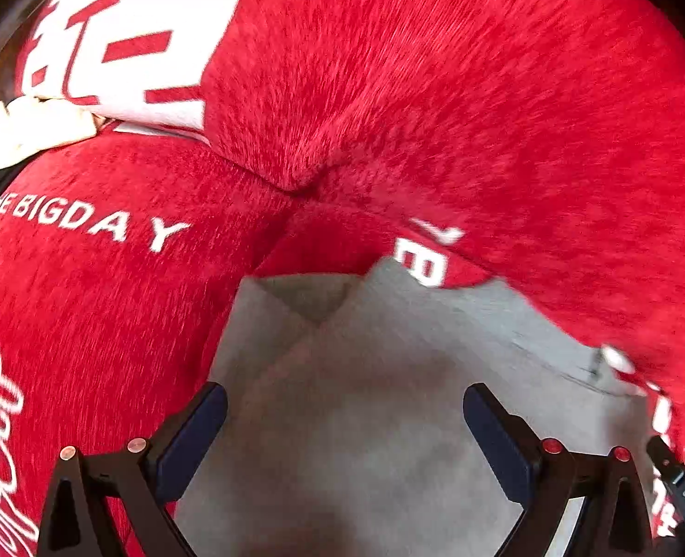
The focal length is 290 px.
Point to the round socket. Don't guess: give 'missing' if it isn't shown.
missing

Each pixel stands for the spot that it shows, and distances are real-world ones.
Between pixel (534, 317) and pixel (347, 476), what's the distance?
The distance is about 6.9 in.

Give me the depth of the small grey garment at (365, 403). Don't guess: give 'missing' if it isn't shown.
It's roughly 5.1 in from the lens.

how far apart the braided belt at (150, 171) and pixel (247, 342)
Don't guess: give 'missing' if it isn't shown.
missing

